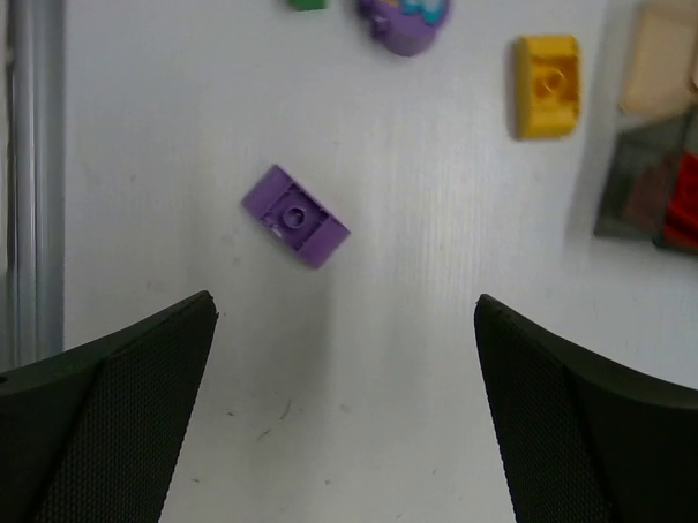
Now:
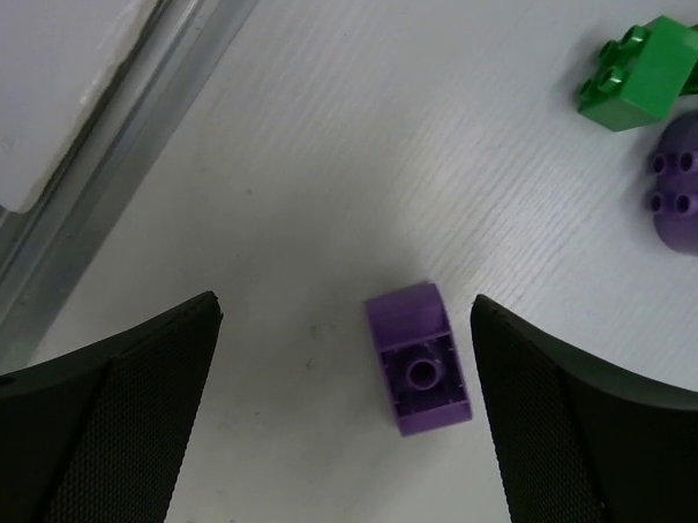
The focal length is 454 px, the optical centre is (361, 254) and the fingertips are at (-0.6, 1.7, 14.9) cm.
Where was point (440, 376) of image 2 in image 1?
[305, 211]
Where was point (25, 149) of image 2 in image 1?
out of view
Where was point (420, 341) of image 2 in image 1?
[280, 195]
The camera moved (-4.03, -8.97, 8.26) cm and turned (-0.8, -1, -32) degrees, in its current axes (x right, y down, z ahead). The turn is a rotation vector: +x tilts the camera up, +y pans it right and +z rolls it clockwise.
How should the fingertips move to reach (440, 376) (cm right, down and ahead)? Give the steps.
Match in image 1: (305, 211)
Lens distortion: small
Corrected for the turn = (305, 211) rotated by (0.8, 1, 32) degrees = (346, 184)
Disparity in y = 184 - 376 = -192 px
Pixels from centre = 184 - 254 = -70 px
Depth = (focal length * move down - pixels from centre * move ahead) / disparity = (454 * (-8.97) - (-70) * 8.26) / (-192) = (-4072.38 - (-578.2)) / (-192) = -3494.18 / (-192) = 18.2 cm
Right of the camera = (x - centre x) * depth / focal length = (440 - 361) * 18.2 / 454 = 3.2 cm
Down from the camera = (y - centre y) * depth / focal length = (376 - 254) * 18.2 / 454 = 4.9 cm
From the fingertips = (right, down, depth) - fingertips = (3.2, 4.9, 18.2) - (-0.6, 1.7, 14.9) = (3.8, 3.2, 3.3) cm
Between the fingers? no
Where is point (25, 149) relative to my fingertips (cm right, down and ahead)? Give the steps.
Match in image 1: out of view, so can't triangulate
Estimated depth ~ 18.5 cm
Right of the camera ~ -13.9 cm
Down from the camera ~ -4.4 cm
From the fingertips = (right, down, depth) - fingertips = (-13.9, -4.4, 18.5) - (-0.6, 1.7, 14.9) = (-13.3, -6.1, 3.6) cm
Between the fingers? no
